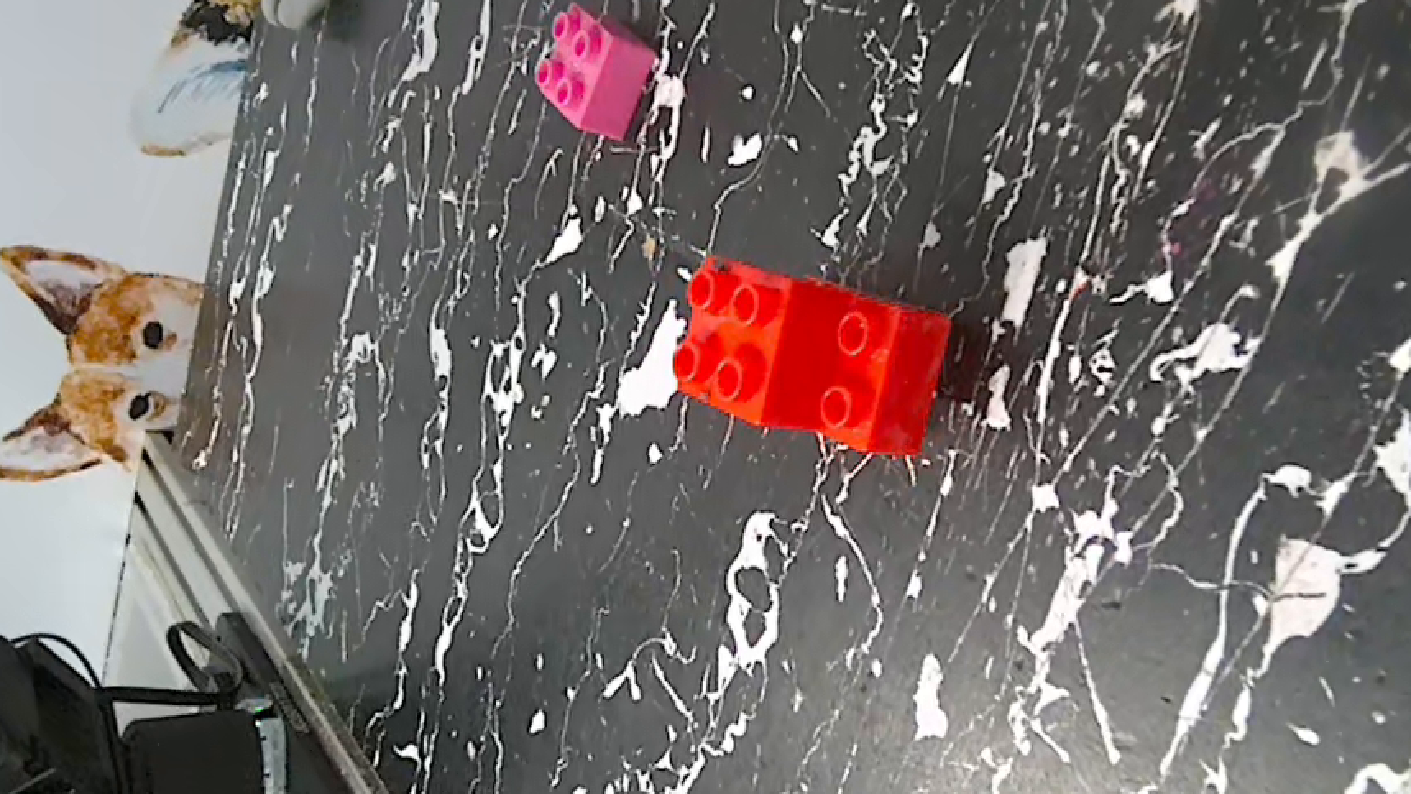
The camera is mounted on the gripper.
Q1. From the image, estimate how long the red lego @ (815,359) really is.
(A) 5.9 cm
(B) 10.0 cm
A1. A

